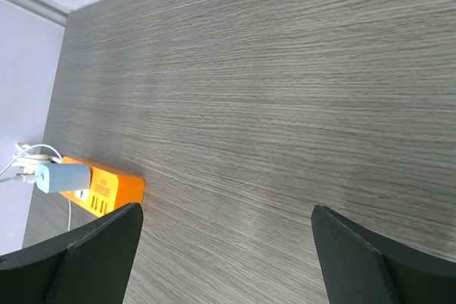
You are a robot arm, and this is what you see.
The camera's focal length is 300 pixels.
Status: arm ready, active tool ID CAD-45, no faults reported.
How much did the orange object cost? Can't tell from the photo.
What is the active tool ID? The active tool ID is CAD-45.
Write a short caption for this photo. An orange device with a light blue block and white cables sits on a wood-grain surface, with two dark gripper fingers in front.
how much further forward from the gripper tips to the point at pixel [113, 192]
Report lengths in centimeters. 9.1 cm
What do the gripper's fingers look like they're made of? They look like they're made of black plastic or rubber.
